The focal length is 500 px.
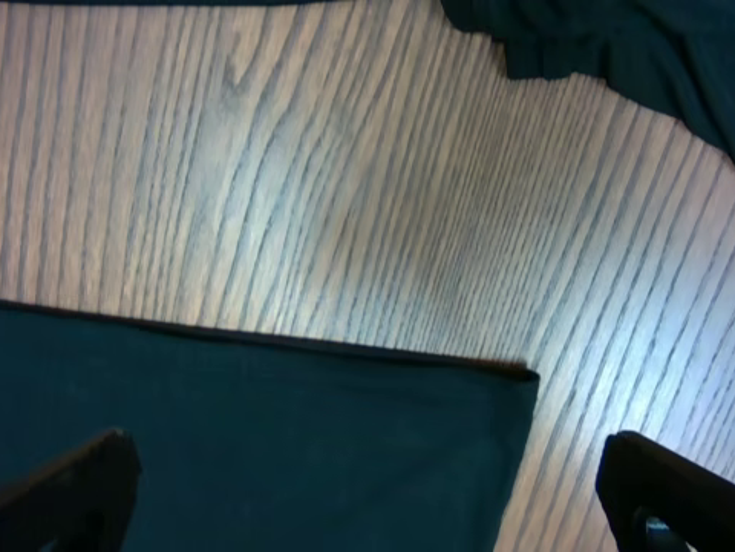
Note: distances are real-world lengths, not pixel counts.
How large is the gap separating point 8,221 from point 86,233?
38mm

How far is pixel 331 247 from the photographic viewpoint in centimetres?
22.9

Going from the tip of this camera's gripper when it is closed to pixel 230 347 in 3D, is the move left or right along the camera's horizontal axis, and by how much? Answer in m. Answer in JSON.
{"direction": "left", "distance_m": 0.066}

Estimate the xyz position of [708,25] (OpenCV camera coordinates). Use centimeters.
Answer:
(12.9, -9.5, 18.5)

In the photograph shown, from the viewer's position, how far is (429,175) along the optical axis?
0.220 metres

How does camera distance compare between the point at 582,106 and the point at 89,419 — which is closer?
the point at 582,106

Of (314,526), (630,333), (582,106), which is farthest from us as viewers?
(314,526)

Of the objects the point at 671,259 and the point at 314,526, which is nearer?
the point at 671,259

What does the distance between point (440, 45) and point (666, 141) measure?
107 mm

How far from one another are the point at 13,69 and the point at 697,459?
1.212ft

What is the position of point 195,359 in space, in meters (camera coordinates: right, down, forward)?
(-0.084, 0.041, 0.241)

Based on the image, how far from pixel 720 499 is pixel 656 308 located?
18.7cm

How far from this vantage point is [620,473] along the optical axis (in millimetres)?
88

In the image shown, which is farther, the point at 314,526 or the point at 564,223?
the point at 314,526

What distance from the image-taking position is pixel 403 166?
0.722 ft

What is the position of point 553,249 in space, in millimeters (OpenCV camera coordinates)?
(85, -12, 226)

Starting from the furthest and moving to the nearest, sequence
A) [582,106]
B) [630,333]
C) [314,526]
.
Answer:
[314,526] → [630,333] → [582,106]

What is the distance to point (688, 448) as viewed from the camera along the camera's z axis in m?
0.244

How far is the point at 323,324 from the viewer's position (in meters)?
0.236

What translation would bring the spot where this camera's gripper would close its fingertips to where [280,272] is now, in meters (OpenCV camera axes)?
(-0.040, -0.036, 0.137)

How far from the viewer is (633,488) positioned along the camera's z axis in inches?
3.30

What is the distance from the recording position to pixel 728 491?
0.219 feet

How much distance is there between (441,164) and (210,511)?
210 mm

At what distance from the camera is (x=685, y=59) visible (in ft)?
0.638

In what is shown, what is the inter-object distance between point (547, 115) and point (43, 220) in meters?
0.234

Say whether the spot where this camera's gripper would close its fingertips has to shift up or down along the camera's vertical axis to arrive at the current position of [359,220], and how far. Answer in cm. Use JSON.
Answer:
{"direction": "up", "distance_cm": 6.0}

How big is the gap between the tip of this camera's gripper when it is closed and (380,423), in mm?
155
